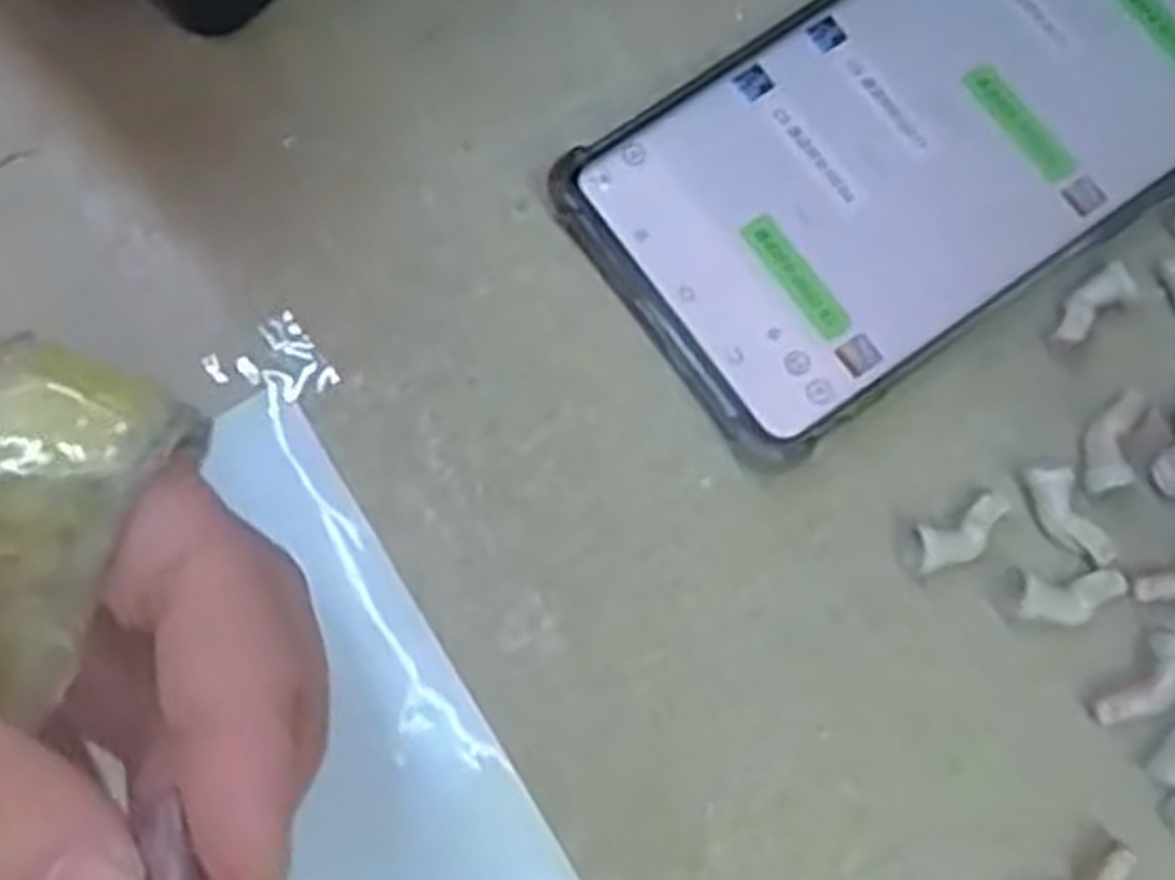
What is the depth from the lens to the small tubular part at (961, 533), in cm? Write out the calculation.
Opposite edges: (914, 558), (1011, 509)
Actual span parallel to the image plane ≈ 2.1 cm
Span in the image = sqrt((1011 - 914)^2 + (558 - 509)^2) = 109 px
Focal length ≈ 1280 px
Distance = focal length * actual span / span in the image = 1280 * 2.1 / 109 = 24.7 cm
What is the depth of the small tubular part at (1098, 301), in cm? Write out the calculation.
Opposite edges: (1050, 340), (1130, 272)
Actual span parallel to the image plane ≈ 2.2 cm
Span in the image = sqrt((1130 - 1050)^2 + (340 - 272)^2) = 105 px
Distance = focal length * actual span / span in the image = 1280 * 2.2 / 105 = 26.8 cm
